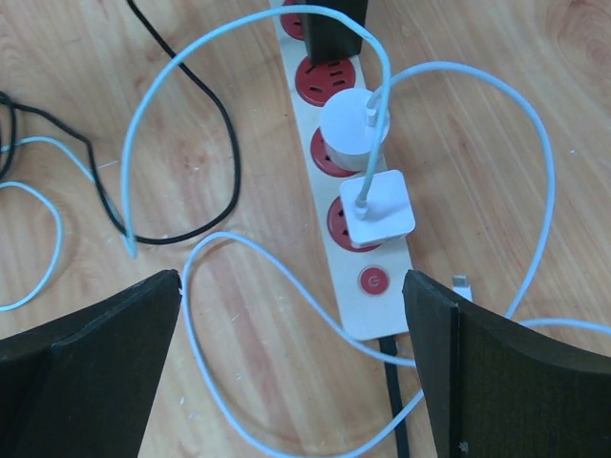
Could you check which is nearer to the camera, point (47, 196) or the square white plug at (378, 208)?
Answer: the square white plug at (378, 208)
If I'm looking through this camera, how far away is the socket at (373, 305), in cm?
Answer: 22.6 centimetres
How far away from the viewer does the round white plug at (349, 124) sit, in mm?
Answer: 202 millimetres
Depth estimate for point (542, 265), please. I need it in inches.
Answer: 9.7 inches
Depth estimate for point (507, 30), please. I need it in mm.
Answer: 268 millimetres
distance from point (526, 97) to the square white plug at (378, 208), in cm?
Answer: 14.5 centimetres
